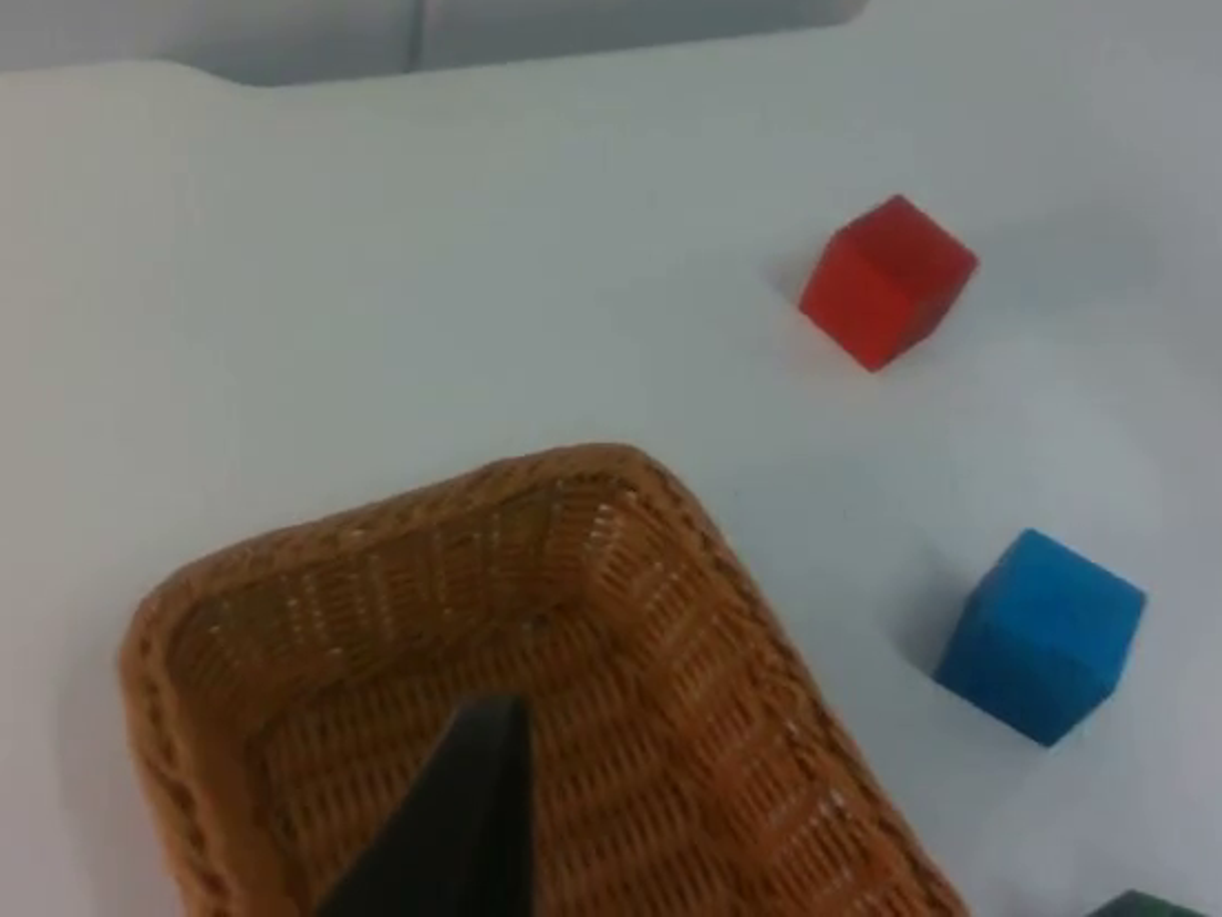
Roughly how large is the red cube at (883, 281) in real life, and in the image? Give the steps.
Physical size ~ 6.8 cm
Edge pixels: (836, 340), (933, 220)
Size in pixels = sqrt((933 - 836)**2 + (340 - 220)**2) = 154 px
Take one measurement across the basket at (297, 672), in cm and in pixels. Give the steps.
Physical size ~ 20.9 cm
Edge pixels: (122, 681), (811, 681)
Size in pixels = 811 - 122 = 689 px
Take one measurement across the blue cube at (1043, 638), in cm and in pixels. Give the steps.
Physical size ~ 6.7 cm
Edge pixels: (998, 716), (1089, 561)
Size in pixels = sqrt((1089 - 998)**2 + (716 - 561)**2) = 180 px
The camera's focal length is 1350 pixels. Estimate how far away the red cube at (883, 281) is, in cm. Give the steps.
Distance from the camera = focal length * physical size / size in pixels = 1350 * 6.8 / 154 = 59.6 cm
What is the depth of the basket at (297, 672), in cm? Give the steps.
Distance from the camera = focal length * physical size / size in pixels = 1350 * 20.9 / 689 = 41.0 cm
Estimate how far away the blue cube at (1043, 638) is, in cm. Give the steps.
Distance from the camera = focal length * physical size / size in pixels = 1350 * 6.7 / 180 = 50.2 cm
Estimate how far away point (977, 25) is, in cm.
80.6
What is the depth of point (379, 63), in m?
0.710
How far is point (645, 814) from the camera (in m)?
0.454
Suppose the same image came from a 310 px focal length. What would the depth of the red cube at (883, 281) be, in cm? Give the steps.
Distance from the camera = focal length * physical size / size in pixels = 310 * 6.8 / 154 = 13.7 cm
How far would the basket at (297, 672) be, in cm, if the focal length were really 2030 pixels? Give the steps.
Distance from the camera = focal length * physical size / size in pixels = 2030 * 20.9 / 689 = 61.6 cm
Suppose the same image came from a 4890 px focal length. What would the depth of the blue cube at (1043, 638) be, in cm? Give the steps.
Distance from the camera = focal length * physical size / size in pixels = 4890 * 6.7 / 180 = 182.0 cm
